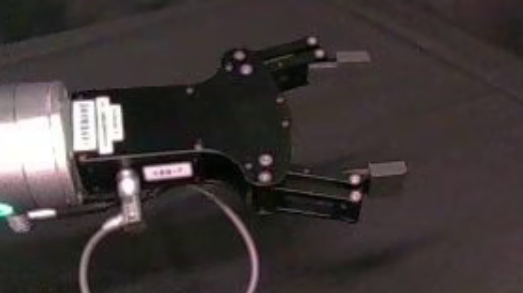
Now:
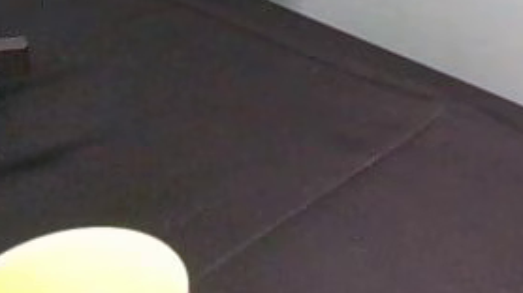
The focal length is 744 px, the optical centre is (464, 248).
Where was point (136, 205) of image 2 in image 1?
out of view
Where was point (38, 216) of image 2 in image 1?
out of view
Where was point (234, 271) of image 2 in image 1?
out of view
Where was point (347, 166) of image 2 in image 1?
out of view
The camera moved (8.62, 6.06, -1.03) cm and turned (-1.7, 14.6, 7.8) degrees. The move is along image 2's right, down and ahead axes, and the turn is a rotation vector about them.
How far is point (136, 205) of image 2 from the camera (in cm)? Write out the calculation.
Same point in image 1: out of view, so can't triangulate
Depth by eye ≈ 40.7 cm
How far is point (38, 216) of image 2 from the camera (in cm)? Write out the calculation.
Same point in image 1: out of view, so can't triangulate
Depth by eye ≈ 39.3 cm
